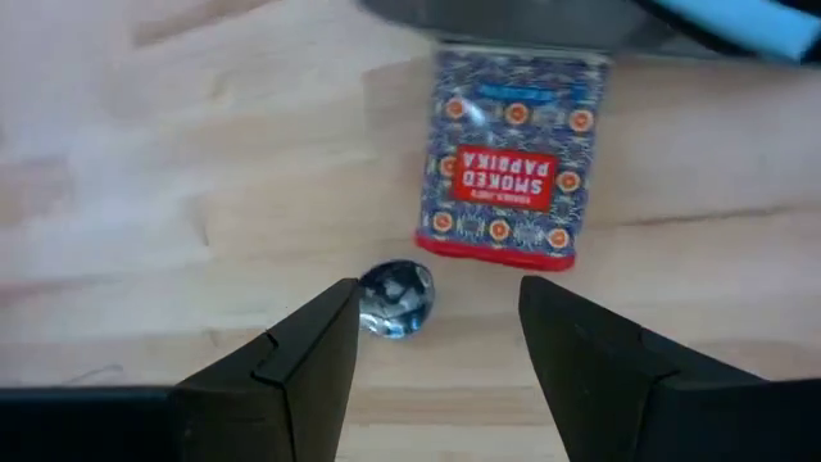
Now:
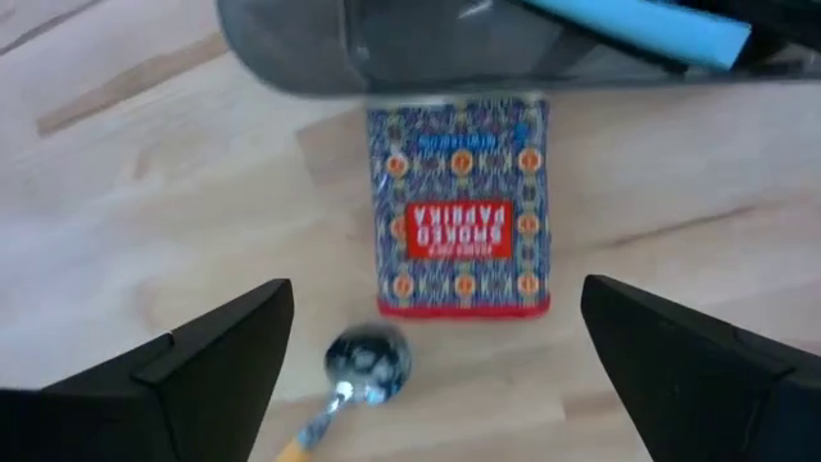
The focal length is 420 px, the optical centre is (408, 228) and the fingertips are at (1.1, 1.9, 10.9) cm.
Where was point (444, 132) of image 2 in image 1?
[505, 82]
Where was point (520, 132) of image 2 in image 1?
[576, 92]
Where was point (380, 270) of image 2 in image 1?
[423, 203]
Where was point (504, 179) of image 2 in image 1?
[554, 135]
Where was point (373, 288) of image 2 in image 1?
[412, 223]
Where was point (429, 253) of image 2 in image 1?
[471, 195]
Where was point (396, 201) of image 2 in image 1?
[449, 142]
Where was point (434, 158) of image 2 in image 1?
[492, 106]
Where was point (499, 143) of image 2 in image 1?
[555, 99]
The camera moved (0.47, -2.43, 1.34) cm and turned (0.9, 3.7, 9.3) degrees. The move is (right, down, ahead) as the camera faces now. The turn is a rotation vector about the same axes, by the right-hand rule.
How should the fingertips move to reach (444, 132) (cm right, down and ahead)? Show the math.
Match in image 1: (505, 82)
Lens distortion: small
With the camera's turn undone = (505, 82) rotated by (-0.9, -3.7, -9.3) degrees = (453, 80)
Disparity in y = 80 - 132 = -52 px
Pixels from centre = 80 - 228 = -148 px
Depth = (focal length × move down - pixels from centre × move ahead) / disparity = (420 × (-2.43) - (-148) × 1.34) / (-52) = (-1020.6 - (-198.32)) / (-52) = -822.28 / (-52) = 15.8 cm
Right of the camera = (x - centre x) × depth / focal length = (444 - 408) × 15.8 / 420 = 1.4 cm
Down from the camera = (y - centre y) × depth / focal length = (132 - 228) × 15.8 / 420 = -3.6 cm
From the fingertips = (right, down, depth) - fingertips = (1.4, -3.6, 15.8) - (1.1, 1.9, 10.9) = (0.3, -5.5, 4.9) cm
Would the fingertips close on that exact spot? no
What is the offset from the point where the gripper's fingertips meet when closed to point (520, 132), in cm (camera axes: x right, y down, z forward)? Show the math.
Match in image 1: (576, 92)
Lens distortion: small
With the camera's turn undone = (576, 92) rotated by (-0.9, -3.7, -9.3) degrees = (522, 80)
Disparity in y = 80 - 132 = -52 px
Pixels from centre = 80 - 228 = -148 px
Depth = (focal length × move down - pixels from centre × move ahead) / disparity = (420 × (-2.43) - (-148) × 1.34) / (-52) = (-1020.6 - (-198.32)) / (-52) = -822.28 / (-52) = 15.8 cm
Right of the camera = (x - centre x) × depth / focal length = (520 - 408) × 15.8 / 420 = 4.2 cm
Down from the camera = (y - centre y) × depth / focal length = (132 - 228) × 15.8 / 420 = -3.6 cm
From the fingertips = (right, down, depth) - fingertips = (4.2, -3.6, 15.8) - (1.1, 1.9, 10.9) = (3.1, -5.5, 4.9) cm
Would the fingertips close on that exact spot? no
